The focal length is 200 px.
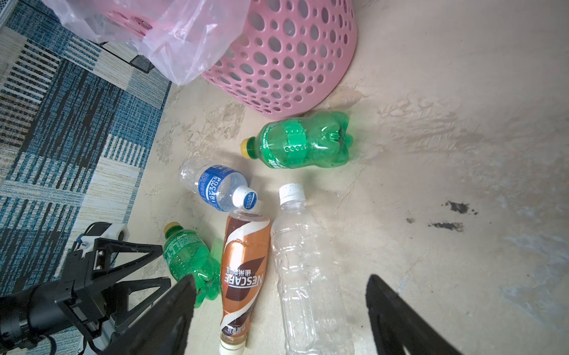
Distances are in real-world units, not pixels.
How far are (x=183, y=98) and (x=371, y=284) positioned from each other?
653 millimetres

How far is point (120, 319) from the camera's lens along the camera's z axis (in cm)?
27.8

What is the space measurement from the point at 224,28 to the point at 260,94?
102mm

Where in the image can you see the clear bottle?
(308, 276)

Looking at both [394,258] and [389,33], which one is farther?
[389,33]

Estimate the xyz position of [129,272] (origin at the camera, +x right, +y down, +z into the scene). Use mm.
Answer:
(-188, 112, 248)

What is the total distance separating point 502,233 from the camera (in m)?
0.157

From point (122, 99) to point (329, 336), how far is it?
2.613 feet

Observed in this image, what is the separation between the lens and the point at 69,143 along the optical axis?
545 mm

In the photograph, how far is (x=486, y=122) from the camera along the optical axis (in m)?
0.180

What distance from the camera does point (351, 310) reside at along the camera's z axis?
20.3 cm

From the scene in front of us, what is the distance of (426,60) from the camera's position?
223 mm

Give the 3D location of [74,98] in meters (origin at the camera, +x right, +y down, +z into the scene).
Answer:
(-0.568, -0.199, 0.550)

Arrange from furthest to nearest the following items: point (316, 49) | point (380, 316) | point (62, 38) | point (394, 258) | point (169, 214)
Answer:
point (62, 38) > point (169, 214) > point (316, 49) > point (394, 258) > point (380, 316)

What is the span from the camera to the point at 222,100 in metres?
0.458

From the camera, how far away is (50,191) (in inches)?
20.51

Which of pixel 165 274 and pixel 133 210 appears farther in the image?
pixel 133 210

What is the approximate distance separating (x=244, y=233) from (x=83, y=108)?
0.656 metres
